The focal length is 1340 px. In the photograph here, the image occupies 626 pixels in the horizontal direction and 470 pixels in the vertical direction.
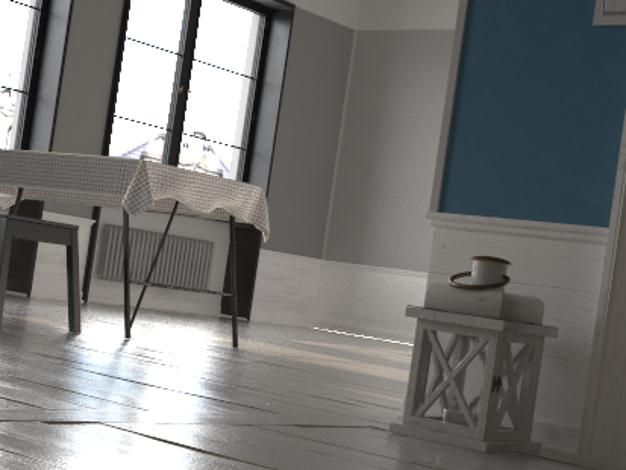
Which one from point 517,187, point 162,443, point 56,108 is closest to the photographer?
point 162,443

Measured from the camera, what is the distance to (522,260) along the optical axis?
3.61m

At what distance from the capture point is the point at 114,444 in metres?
2.43

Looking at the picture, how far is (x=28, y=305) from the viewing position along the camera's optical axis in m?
7.75

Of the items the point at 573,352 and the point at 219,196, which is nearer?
the point at 573,352

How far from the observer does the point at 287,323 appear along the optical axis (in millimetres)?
11356

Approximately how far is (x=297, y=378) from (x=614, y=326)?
175 centimetres

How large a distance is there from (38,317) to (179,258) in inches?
160

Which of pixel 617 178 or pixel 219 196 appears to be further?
pixel 219 196

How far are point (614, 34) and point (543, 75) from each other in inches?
8.8

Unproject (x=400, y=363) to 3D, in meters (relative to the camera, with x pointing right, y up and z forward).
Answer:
(0.48, -0.70, 7.32)

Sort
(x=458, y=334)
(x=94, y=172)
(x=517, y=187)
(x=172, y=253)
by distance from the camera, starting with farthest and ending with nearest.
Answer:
(x=172, y=253) > (x=94, y=172) > (x=517, y=187) > (x=458, y=334)

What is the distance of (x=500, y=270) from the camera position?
3396 millimetres

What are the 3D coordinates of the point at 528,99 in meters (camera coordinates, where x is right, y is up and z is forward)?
(0.59, 0.37, 3.67)

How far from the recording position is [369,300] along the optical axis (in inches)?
446

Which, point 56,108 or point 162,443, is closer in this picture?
point 162,443

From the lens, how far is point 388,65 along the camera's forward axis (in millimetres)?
11509

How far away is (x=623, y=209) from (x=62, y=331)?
3011 millimetres

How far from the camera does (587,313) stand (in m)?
3.47

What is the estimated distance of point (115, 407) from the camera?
3.05 metres

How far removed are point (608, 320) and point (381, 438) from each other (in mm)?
667

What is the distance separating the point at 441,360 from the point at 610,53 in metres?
0.93

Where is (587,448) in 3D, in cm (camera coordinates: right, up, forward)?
(69, -54, 337)
